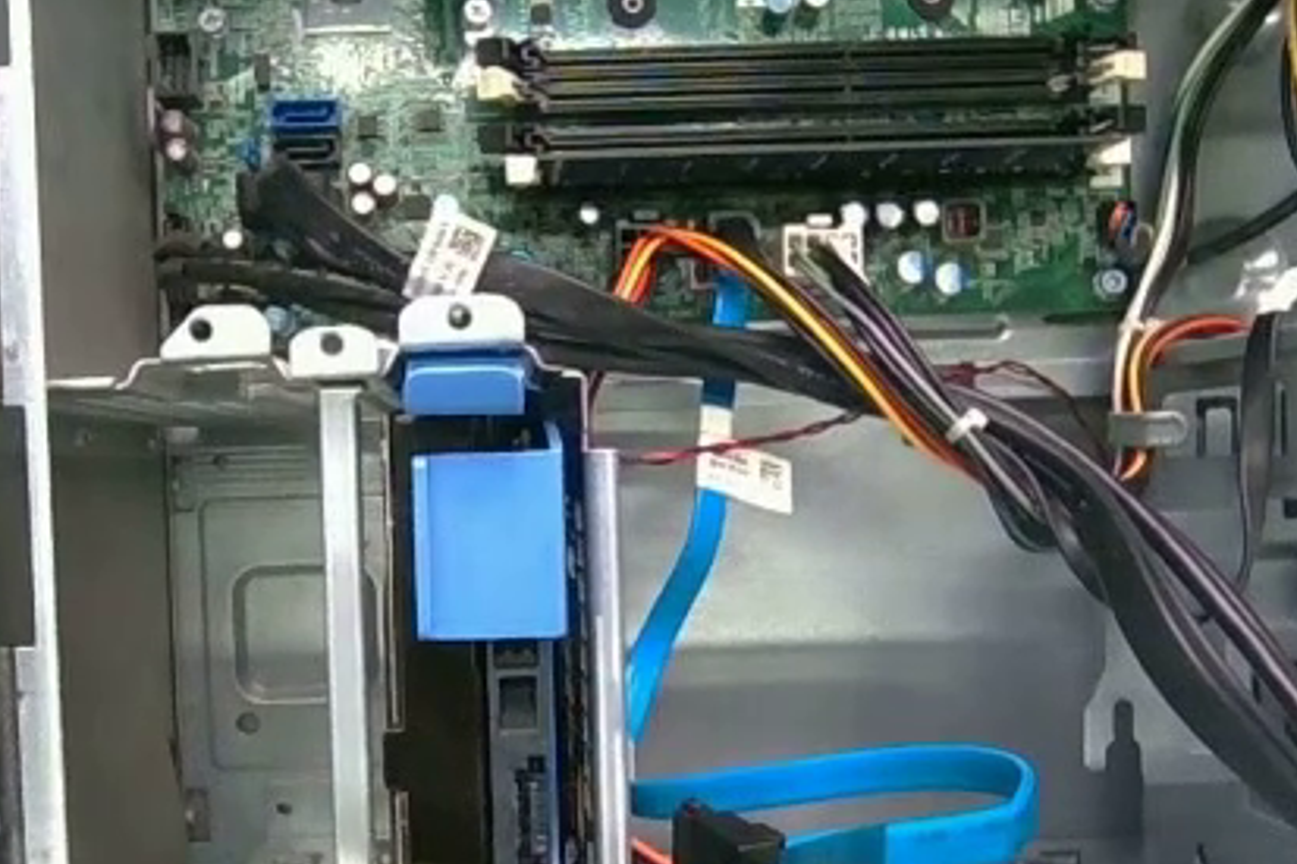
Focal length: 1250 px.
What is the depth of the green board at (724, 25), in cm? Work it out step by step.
True span ≈ 24.3 cm
Edges: (158, 25), (1125, 25)
Apparent span = 1125 - 158 = 967 px
Distance from the camera = focal length · true span / apparent span = 1250 · 24.3 / 967 = 31.4 cm
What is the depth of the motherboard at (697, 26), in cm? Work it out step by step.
True span ≈ 24.4 cm
Edges: (155, 26), (1125, 26)
Apparent span = 1125 - 155 = 970 px
Distance from the camera = focal length · true span / apparent span = 1250 · 24.4 / 970 = 31.4 cm
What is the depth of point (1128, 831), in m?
0.332
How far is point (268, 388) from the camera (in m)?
0.201
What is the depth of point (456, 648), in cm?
18.0
